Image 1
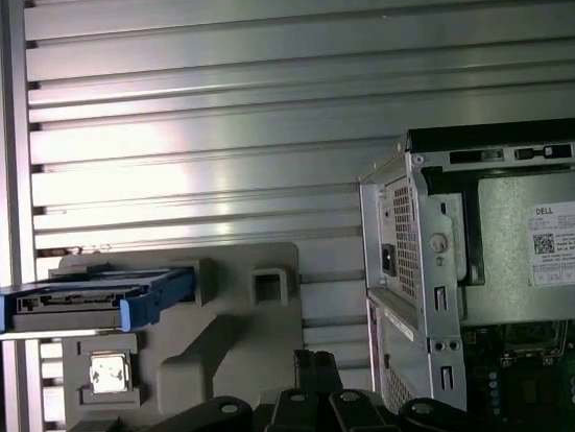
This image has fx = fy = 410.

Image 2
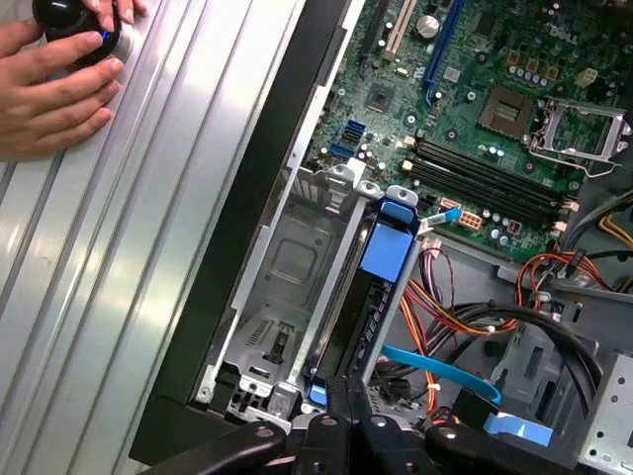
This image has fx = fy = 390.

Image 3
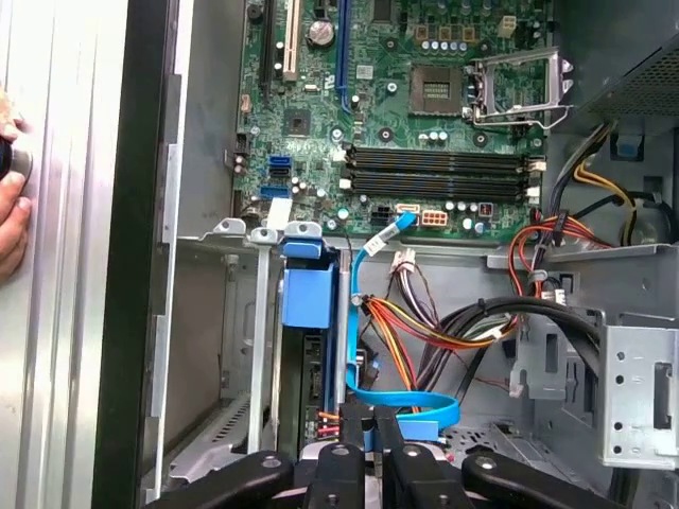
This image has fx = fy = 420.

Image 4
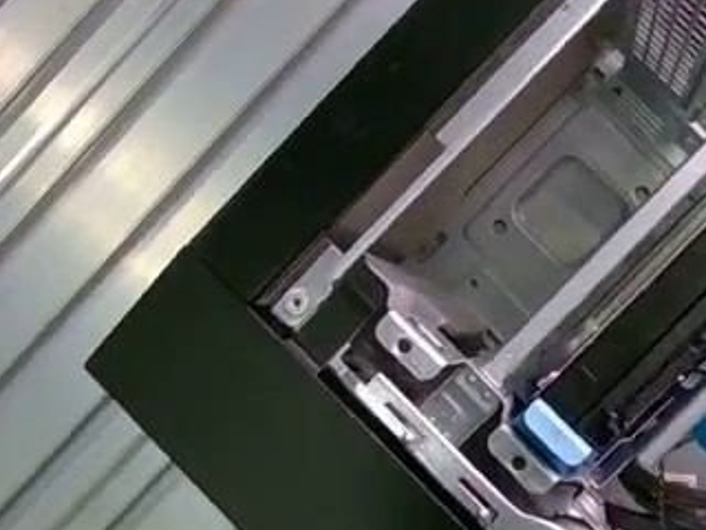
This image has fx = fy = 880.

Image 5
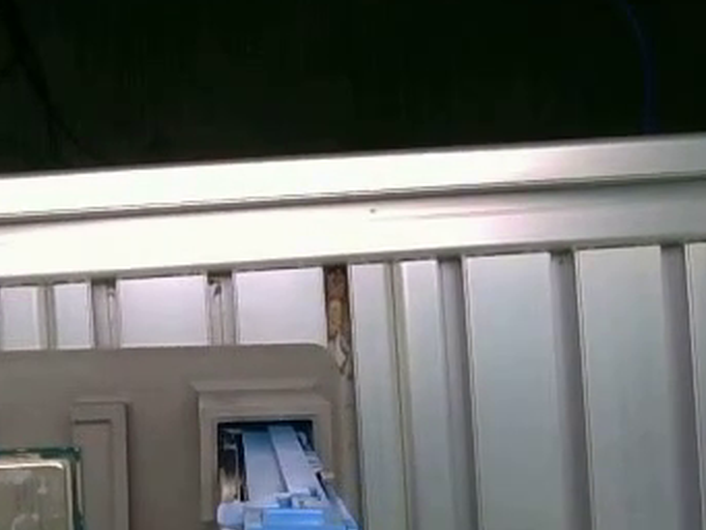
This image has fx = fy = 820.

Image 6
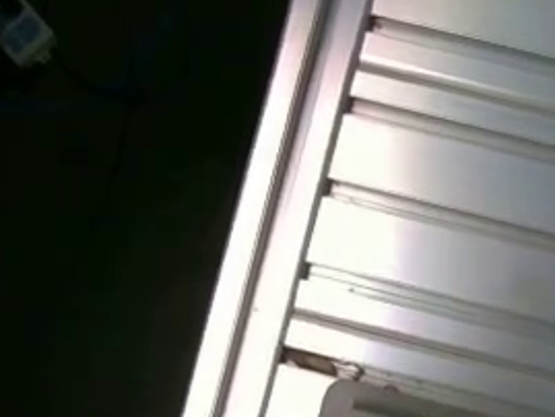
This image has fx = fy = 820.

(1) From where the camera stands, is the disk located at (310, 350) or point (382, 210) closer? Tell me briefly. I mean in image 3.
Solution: It looks like the disk located at (310, 350) is nearer.
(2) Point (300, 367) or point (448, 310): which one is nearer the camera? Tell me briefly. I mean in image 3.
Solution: Point (300, 367) is the nearer one.
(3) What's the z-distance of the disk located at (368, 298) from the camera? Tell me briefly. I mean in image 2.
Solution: The depth is 21.1 cm.
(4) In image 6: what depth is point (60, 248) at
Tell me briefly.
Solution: Estimated at 127.1 cm.
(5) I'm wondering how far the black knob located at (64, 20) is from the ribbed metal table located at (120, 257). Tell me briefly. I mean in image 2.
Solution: 20.4 cm
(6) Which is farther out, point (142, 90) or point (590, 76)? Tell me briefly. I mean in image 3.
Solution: Point (590, 76) is further.
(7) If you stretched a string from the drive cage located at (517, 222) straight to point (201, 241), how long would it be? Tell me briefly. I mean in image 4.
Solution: The distance is about 18.0 cm.
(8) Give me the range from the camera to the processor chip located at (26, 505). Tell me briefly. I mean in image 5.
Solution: I'd estimate 24.5 cm.
